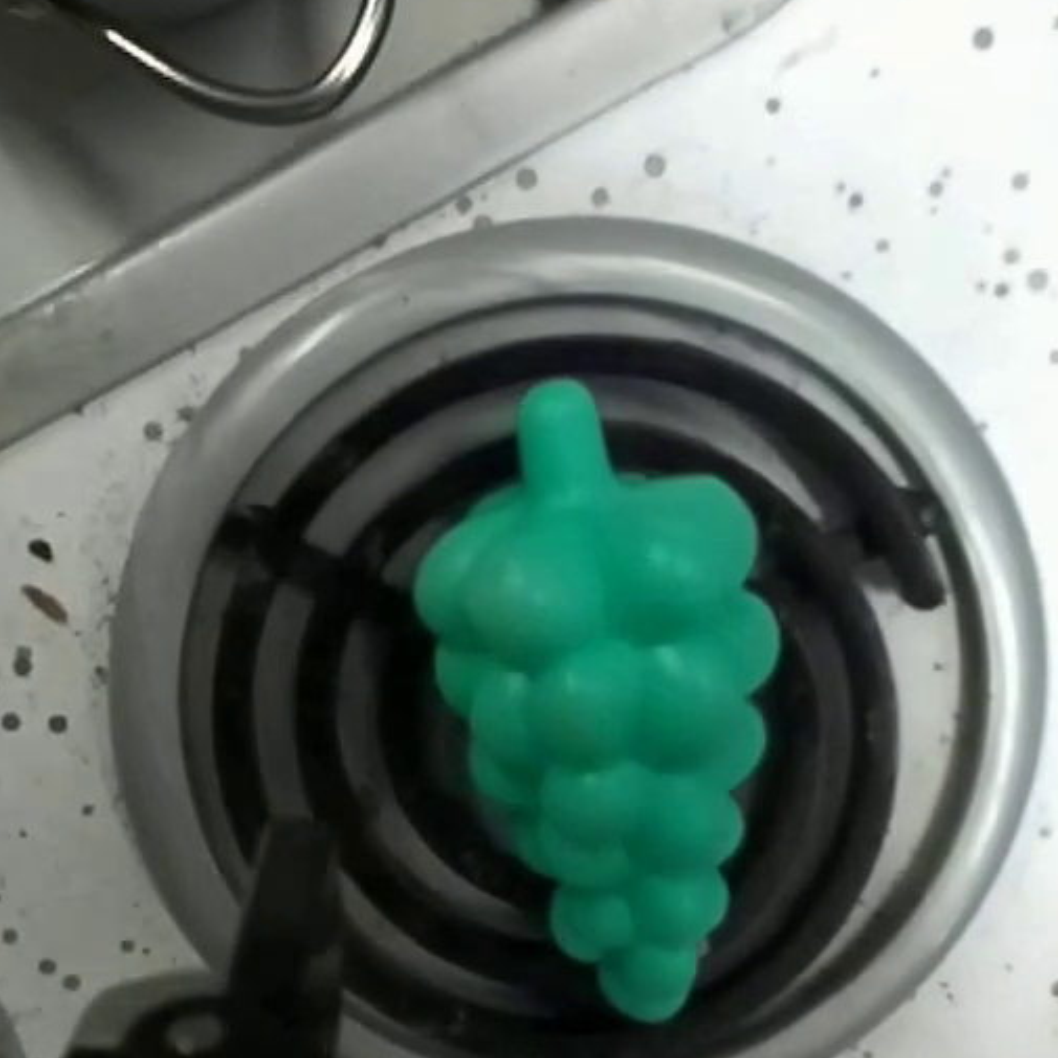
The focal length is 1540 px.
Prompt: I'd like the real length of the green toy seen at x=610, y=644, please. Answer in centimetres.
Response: Around 8.1 cm long.

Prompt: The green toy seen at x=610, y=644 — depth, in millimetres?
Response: 184 mm.

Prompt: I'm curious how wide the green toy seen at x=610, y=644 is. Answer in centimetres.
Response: Close to 3.9 cm.

